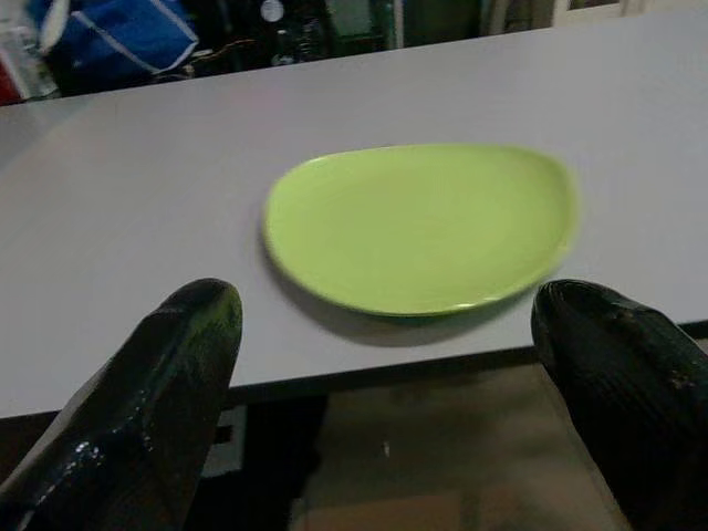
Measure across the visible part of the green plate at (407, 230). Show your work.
Physical span: about 19.3 cm
Opposite edges: (262, 230), (575, 230)
Apparent span = 575 - 262 = 313 px
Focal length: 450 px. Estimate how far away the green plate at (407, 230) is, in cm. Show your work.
Distance from the camera = focal length * physical span / apparent span = 450 * 19.3 / 313 = 27.7 cm
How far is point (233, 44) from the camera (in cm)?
98.1
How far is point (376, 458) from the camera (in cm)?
90.1
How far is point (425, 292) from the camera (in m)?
0.239
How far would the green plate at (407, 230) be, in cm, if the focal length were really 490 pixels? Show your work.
Distance from the camera = focal length * physical span / apparent span = 490 * 19.3 / 313 = 30.2 cm
